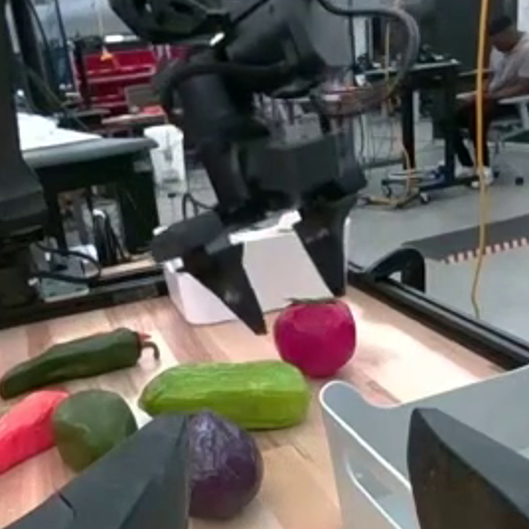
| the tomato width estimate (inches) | 2.6 |
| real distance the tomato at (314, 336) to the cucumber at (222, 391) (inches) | 3.9 |
